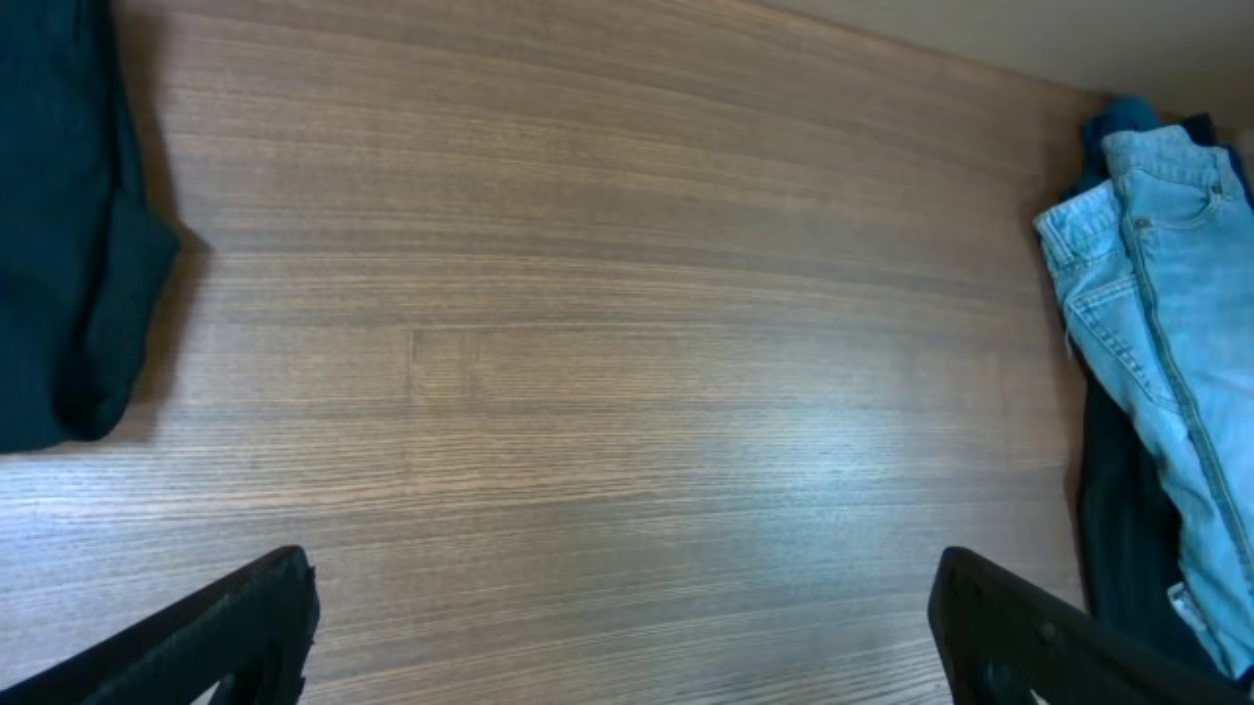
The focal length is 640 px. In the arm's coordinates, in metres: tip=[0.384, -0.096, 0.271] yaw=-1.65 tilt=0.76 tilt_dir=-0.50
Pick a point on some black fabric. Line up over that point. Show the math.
Black fabric: at (89, 247)
Going straight down, the gripper lands at: (440, 517)
Error right in the picture ~ -0.168 m
Error up in the picture ~ 0.120 m
Picture right, in the arm's axes = (cos(yaw), sin(yaw)) = (cos(-1.65), sin(-1.65)) = (-0.079, -0.997)
Picture up, in the arm's axes = (-sin(yaw), cos(yaw)) = (0.997, -0.079)
Move = error right * picture right + error up * picture up = -0.168 * (-0.079, -0.997) + 0.120 * (0.997, -0.079) = (0.133, 0.158) m
Goal = tip + move = (0.384, -0.096) + (0.133, 0.158) = (0.517, 0.062) m
Distance to move = sqrt(0.133**2 + 0.158**2) = 0.207 m
Lined up before the move (within 0.02 m)? 0.207 >= 0.02, so no
